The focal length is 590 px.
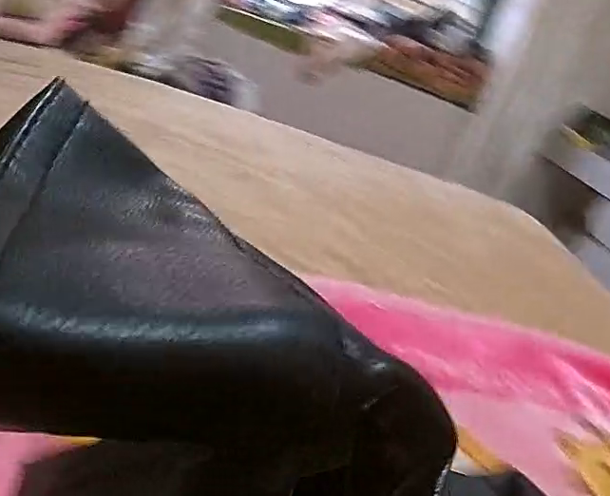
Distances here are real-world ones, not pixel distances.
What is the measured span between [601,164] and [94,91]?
2133 millimetres

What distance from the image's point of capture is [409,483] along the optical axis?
0.238 feet

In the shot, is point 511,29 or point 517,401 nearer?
point 517,401

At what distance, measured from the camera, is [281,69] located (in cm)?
274.2

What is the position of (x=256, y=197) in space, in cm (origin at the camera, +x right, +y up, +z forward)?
(-8.9, 9.2, 105.5)

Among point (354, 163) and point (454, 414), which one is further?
point (354, 163)

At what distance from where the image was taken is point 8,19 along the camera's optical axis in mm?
1573

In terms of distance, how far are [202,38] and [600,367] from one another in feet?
7.86

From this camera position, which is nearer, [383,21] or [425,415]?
[425,415]

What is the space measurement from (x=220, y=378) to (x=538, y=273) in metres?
1.25

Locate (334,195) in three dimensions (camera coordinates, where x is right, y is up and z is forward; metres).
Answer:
(0.061, 0.110, 1.218)

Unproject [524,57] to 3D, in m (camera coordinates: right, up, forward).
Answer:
(1.030, 0.938, 2.581)

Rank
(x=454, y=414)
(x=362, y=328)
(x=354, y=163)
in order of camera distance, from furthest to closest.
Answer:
(x=354, y=163)
(x=362, y=328)
(x=454, y=414)

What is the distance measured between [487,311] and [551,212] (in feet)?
7.40

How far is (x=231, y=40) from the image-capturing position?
267.9cm

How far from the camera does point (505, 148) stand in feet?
9.05

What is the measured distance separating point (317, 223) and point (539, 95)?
83.37 inches

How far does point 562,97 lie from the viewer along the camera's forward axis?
274.3 centimetres

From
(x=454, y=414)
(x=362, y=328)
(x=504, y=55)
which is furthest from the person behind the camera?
(x=504, y=55)

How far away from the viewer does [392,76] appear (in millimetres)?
2769

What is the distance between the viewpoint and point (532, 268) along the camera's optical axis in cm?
122.6

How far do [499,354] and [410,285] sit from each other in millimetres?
201

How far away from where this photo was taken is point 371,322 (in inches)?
28.41
